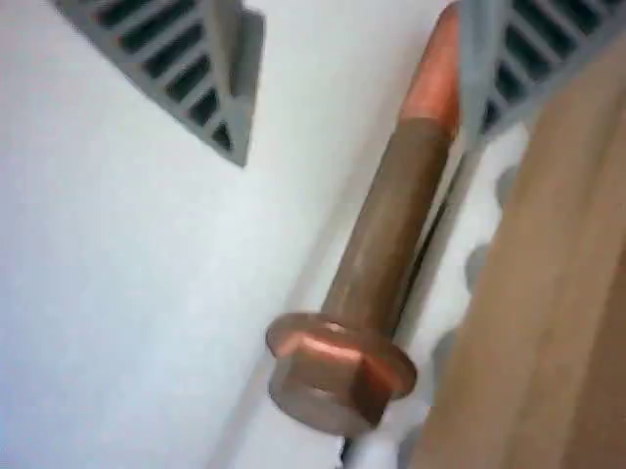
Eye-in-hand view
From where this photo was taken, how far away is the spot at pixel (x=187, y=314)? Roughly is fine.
Estimated at 7 inches.
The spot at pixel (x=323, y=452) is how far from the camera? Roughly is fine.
Its depth is about 7 inches.
